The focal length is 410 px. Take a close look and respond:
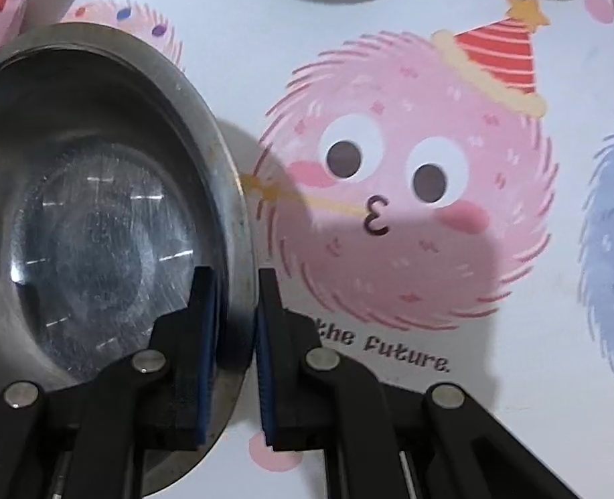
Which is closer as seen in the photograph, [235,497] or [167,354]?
[167,354]

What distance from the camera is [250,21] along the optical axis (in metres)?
0.215

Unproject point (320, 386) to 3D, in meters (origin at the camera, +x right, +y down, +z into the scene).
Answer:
(0.003, 0.028, 0.080)

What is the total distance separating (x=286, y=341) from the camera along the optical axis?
0.306 ft

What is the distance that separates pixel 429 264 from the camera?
0.647 ft

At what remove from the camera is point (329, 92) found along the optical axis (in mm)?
207

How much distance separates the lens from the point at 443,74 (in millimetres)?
199

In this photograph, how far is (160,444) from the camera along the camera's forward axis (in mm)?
70

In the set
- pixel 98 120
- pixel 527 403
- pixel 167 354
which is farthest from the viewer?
pixel 527 403

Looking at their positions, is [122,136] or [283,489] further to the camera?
[283,489]

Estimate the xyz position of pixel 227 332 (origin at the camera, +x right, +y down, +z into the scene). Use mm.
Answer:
(-21, 23, 110)

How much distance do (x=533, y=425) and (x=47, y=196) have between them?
27.9cm

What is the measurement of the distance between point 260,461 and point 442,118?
0.204m

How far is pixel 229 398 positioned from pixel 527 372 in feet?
0.519

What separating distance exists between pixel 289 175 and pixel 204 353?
13.6 cm

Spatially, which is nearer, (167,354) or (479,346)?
(167,354)

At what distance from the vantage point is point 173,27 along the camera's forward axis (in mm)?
223

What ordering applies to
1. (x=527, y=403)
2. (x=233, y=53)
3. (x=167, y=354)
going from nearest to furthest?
(x=167, y=354) < (x=527, y=403) < (x=233, y=53)

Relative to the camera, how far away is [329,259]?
204 millimetres

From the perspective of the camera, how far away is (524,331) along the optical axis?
0.188 metres

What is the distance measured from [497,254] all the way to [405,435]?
0.142 metres

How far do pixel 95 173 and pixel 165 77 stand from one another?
0.260ft

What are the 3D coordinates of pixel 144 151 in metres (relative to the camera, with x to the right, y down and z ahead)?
(-0.067, -0.040, 0.158)
